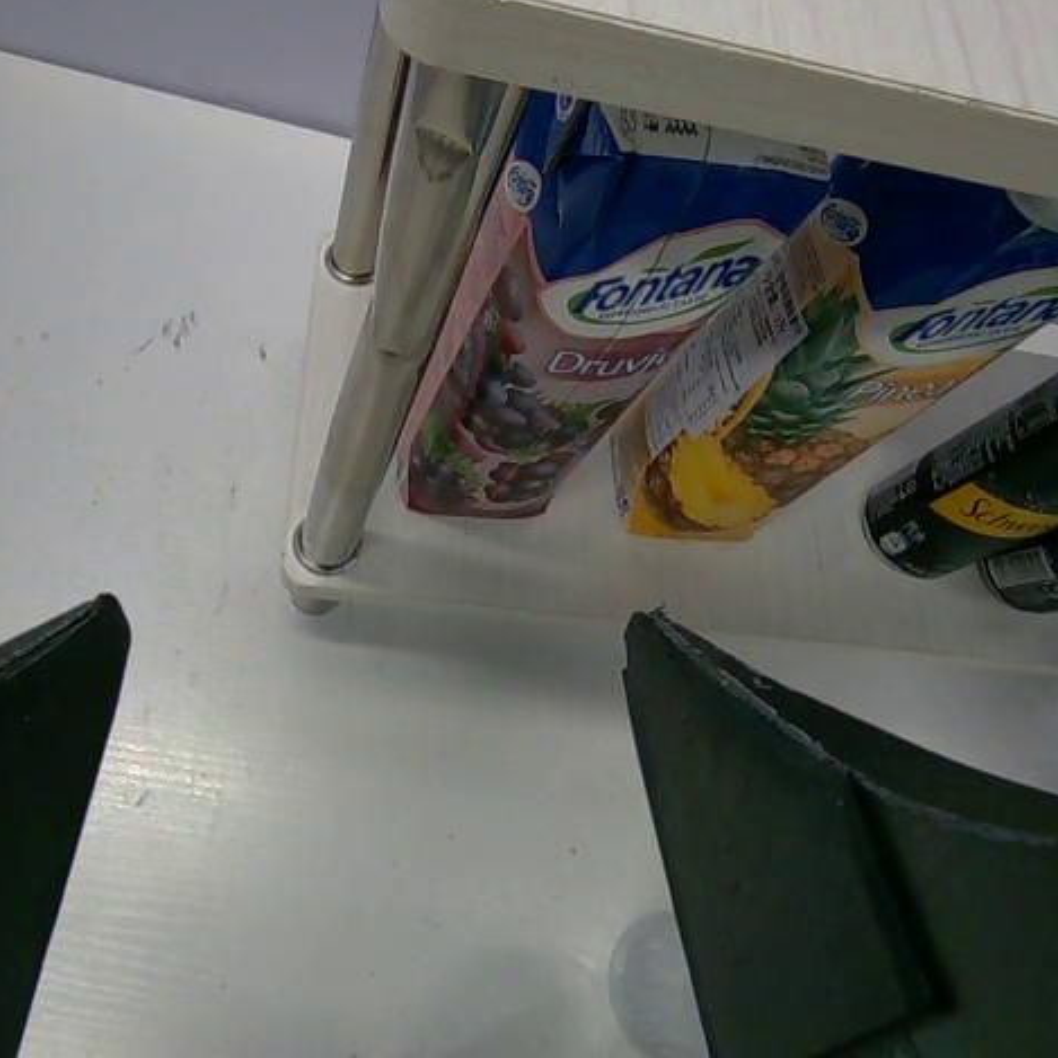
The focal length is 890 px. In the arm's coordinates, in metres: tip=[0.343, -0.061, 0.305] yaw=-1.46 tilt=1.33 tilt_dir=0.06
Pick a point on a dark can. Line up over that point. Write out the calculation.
Dark can: at (1020, 472)
Going straight down, the gripper lands at: (261, 824)
Error right in the image ≈ 0.292 m
Error up in the image ≈ 0.130 m
Image right, in the arm's axes = (cos(yaw), sin(yaw)) = (cos(-1.46), sin(-1.46)) = (0.111, -0.994)
Image up, in the arm's axes = (-sin(yaw), cos(yaw)) = (0.994, 0.111)
Move = error right × image right + error up × image up = 0.292 × (0.111, -0.994) + 0.130 × (0.994, 0.111) = (0.162, -0.276) m
New position = tip + move = (0.343, -0.061) + (0.162, -0.276) = (0.505, -0.337) m
Distance to move = √(0.162² + (-0.276)²) = 0.320 m
Already lined up (within 0.02 m)? 0.320 ≥ 0.02, so no
